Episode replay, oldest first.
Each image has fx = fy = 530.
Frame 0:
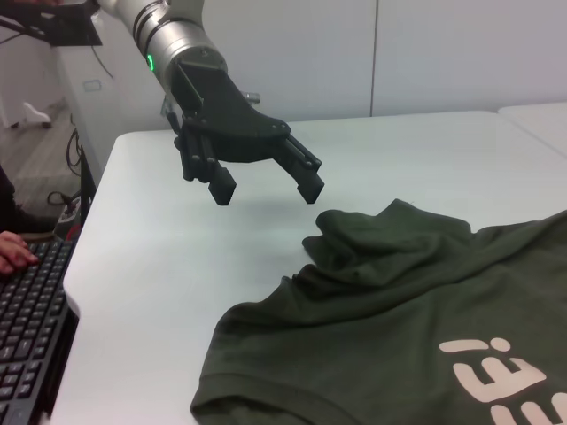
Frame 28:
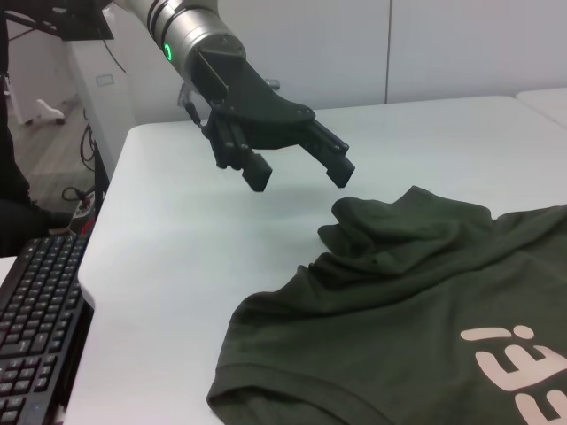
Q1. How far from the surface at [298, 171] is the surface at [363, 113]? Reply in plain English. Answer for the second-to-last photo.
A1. The distance from the surface at [363, 113] to the surface at [298, 171] is 18.1 inches.

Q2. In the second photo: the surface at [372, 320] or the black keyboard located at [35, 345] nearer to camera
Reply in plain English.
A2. Comparing how far the surface at [372, 320] and the black keyboard located at [35, 345] are from the camera, the nearer is the surface at [372, 320].

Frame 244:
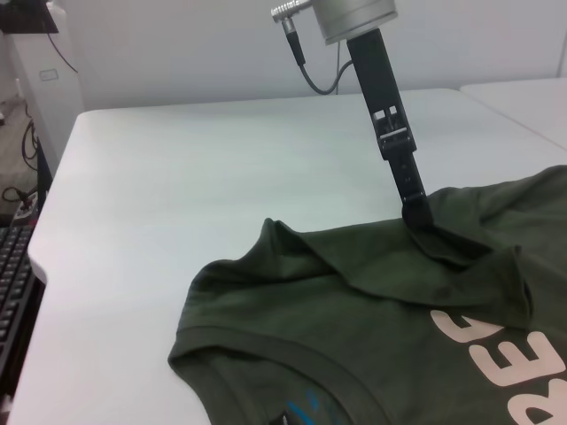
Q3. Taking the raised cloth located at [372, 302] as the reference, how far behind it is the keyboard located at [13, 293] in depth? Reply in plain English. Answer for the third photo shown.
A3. Depth-wise, the keyboard located at [13, 293] exceeds the raised cloth located at [372, 302] by 12.1 inches.

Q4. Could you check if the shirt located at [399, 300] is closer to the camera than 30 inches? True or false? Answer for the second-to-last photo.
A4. true

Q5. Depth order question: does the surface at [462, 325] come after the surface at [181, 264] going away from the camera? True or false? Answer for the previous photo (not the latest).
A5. false

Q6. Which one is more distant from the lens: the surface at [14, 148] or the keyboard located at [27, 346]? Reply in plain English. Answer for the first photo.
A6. Seen from the camera, of the surface at [14, 148] and the keyboard located at [27, 346] the further one is the surface at [14, 148].

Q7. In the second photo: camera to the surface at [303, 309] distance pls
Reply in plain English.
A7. The camera is separated from the surface at [303, 309] by 16.0 inches.

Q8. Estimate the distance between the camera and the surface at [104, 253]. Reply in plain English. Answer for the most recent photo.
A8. Along the camera's viewing axis, the surface at [104, 253] is 17.9 inches out.

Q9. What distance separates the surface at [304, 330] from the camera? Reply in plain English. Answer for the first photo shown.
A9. Relative to the camera, the surface at [304, 330] sits at a depth of 16.2 inches.

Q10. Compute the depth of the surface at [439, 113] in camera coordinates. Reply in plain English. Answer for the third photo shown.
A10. Measured from the camera, the surface at [439, 113] is 30.6 inches away.

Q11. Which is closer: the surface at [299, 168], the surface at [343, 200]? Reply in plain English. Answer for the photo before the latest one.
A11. Out of the surface at [299, 168] and the surface at [343, 200], closest to the camera is the surface at [343, 200].

